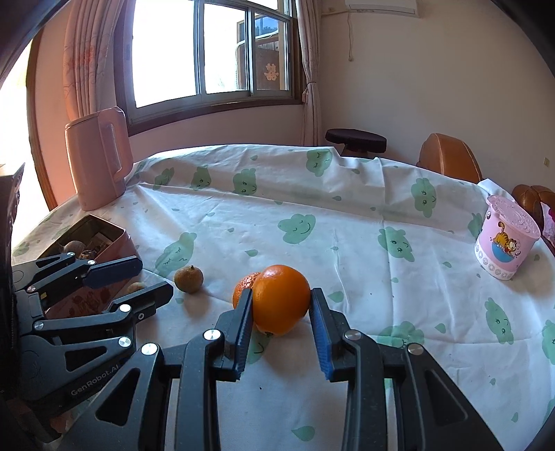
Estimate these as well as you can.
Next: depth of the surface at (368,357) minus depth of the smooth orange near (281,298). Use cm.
-4.3 cm

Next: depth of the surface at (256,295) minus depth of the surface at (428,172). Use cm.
-16.6 cm

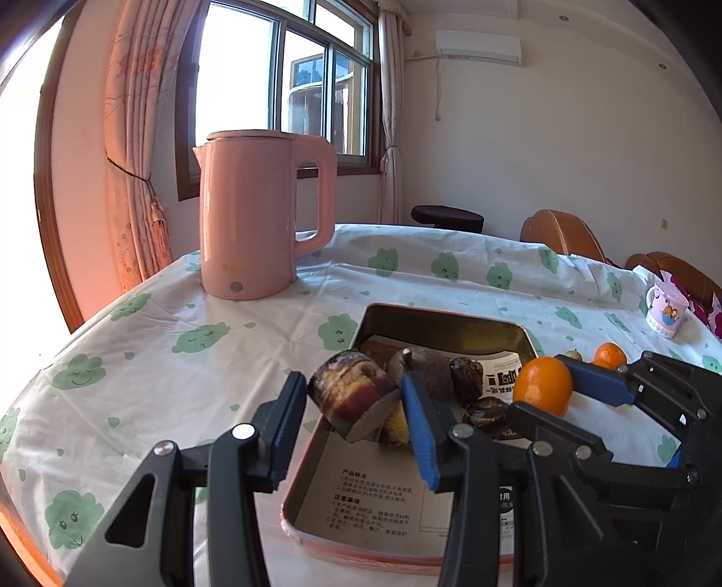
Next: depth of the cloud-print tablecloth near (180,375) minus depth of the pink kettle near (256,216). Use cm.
-9.5 cm

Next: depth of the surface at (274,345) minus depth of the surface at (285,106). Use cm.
-94.0 cm

